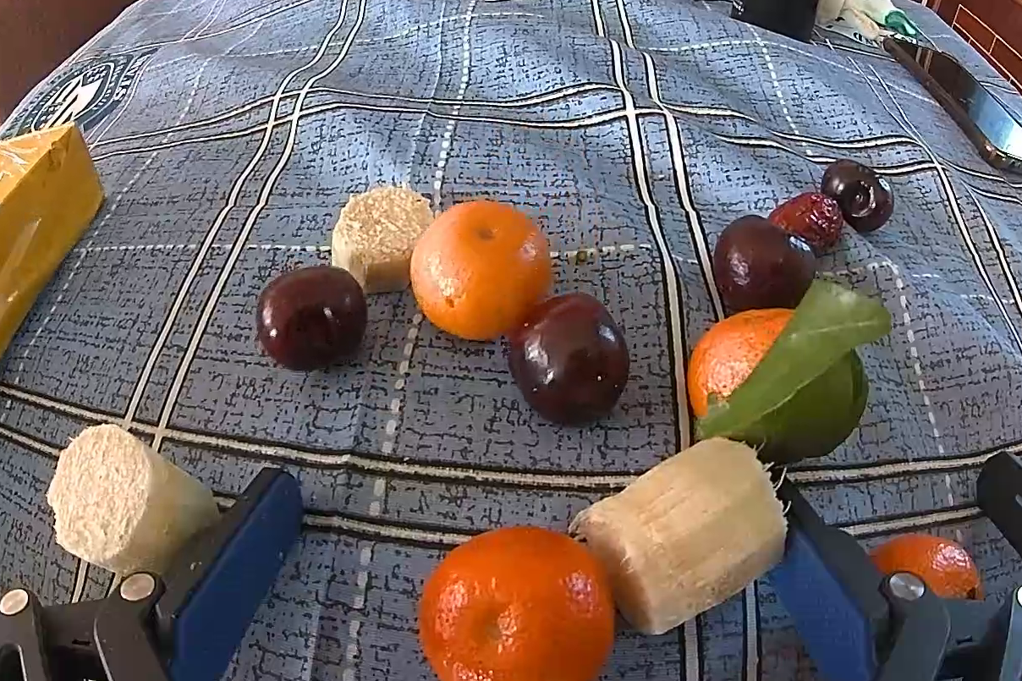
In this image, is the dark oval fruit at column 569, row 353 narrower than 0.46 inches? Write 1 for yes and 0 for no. 0
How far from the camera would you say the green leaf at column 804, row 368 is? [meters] 0.086 meters
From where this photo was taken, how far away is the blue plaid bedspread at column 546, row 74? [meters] 0.203 meters
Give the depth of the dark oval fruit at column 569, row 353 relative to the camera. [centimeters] 10.9 centimeters
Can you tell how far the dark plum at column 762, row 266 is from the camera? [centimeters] 12.9 centimeters
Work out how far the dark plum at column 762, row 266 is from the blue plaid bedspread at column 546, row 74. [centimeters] 12.8 centimeters
